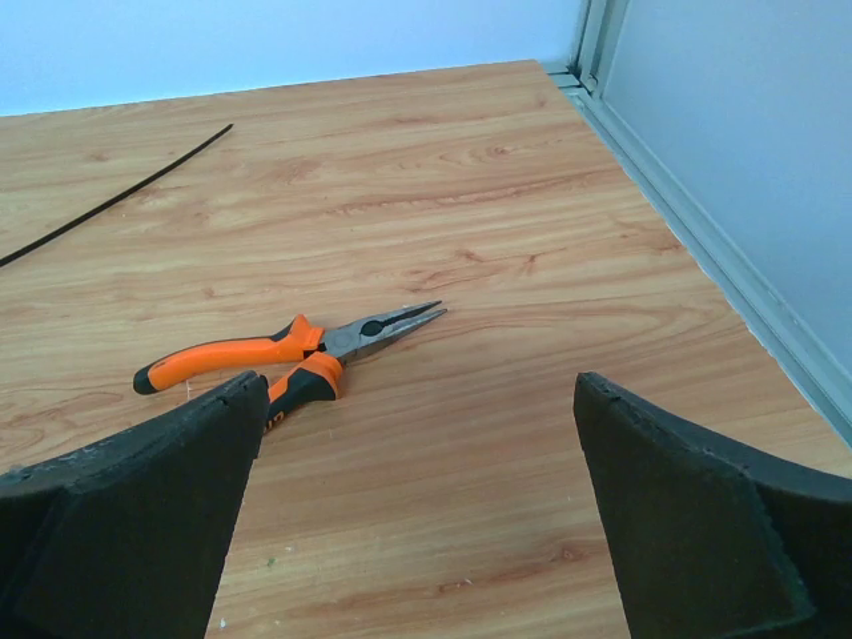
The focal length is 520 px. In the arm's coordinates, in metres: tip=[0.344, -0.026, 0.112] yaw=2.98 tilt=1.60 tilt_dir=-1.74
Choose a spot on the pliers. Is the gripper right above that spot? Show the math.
Pliers: at (324, 352)
Spot straight below the gripper: (412, 517)
Error right in the image ≈ -0.044 m
Error up in the image ≈ 0.075 m
Image right, in the arm's axes = (cos(yaw), sin(yaw)) = (cos(2.98), sin(2.98)) = (-0.987, 0.161)
Image up, in the arm's axes = (-sin(yaw), cos(yaw)) = (-0.161, -0.987)
Move = error right * image right + error up * image up = -0.044 * (-0.987, 0.161) + 0.075 * (-0.161, -0.987) = (0.031, -0.081) m
Target = tip + move = (0.344, -0.026) + (0.031, -0.081) = (0.375, -0.107) m
Length of the move = sqrt(0.031^2 + (-0.081)^2) = 0.087 m
Lined up (within 0.02 m)? 0.087 >= 0.02, so no
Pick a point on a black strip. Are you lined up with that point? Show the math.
Black strip: at (43, 240)
Spot straight below the gripper: (412, 517)
Error right in the image ≈ -0.247 m
Error up in the image ≈ 0.182 m
Image right, in the arm's axes = (cos(yaw), sin(yaw)) = (cos(2.98), sin(2.98)) = (-0.987, 0.161)
Image up, in the arm's axes = (-sin(yaw), cos(yaw)) = (-0.161, -0.987)
Move = error right * image right + error up * image up = -0.247 * (-0.987, 0.161) + 0.182 * (-0.161, -0.987) = (0.214, -0.219) m
Target = tip + move = (0.344, -0.026) + (0.214, -0.219) = (0.558, -0.245) m
Length of the move = sqrt(0.214^2 + (-0.219)^2) = 0.306 m
Lined up (within 0.02 m)? 0.306 >= 0.02, so no
